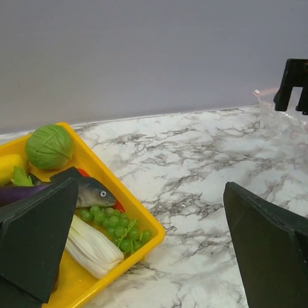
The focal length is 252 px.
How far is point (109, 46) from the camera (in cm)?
56.8
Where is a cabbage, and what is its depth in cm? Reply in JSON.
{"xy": [50, 146], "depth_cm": 50.4}
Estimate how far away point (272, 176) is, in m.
0.611
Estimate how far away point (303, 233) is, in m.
0.074
